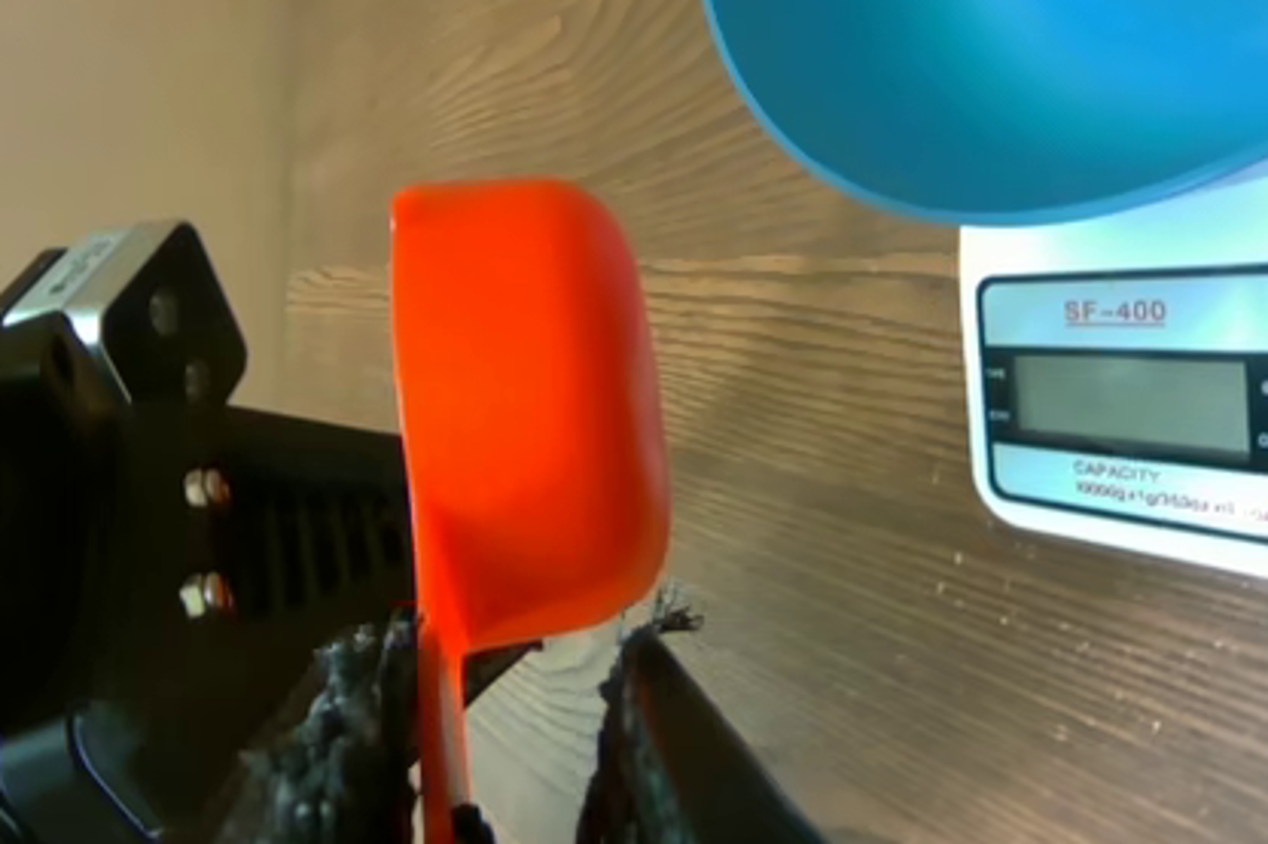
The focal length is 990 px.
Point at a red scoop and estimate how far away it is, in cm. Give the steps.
Location: (528, 382)
Edges: (412, 527), (668, 512)
Span in the image = sqrt((668 - 412)**2 + (527 - 512)**2) = 256 px
Actual span ~ 3.0 cm
Depth = focal length * actual span / span in the image = 990 * 3.0 / 256 = 11.6 cm
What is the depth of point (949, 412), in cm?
27.7
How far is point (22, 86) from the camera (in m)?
0.760
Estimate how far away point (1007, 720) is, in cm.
25.8
